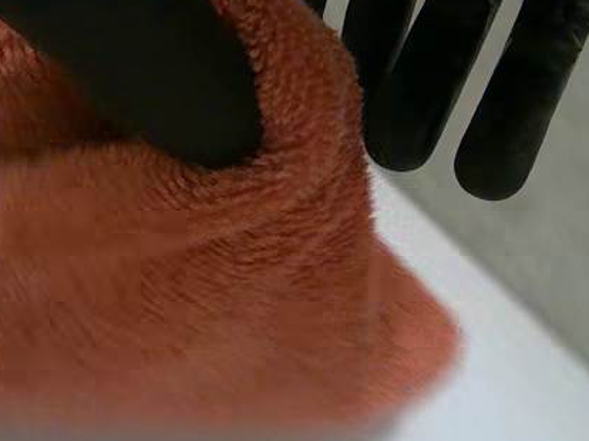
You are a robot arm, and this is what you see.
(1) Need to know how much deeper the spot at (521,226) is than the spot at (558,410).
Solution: Approximately 10.8 centimeters.
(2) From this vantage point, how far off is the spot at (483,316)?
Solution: Approximately 47.5 centimeters.
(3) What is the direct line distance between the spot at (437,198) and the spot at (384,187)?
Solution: Approximately 5.6 centimeters.
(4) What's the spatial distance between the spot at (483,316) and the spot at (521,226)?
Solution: Approximately 11.2 centimeters.
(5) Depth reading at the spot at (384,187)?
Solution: Approximately 58.8 centimeters.
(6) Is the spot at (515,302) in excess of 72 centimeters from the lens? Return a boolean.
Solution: False
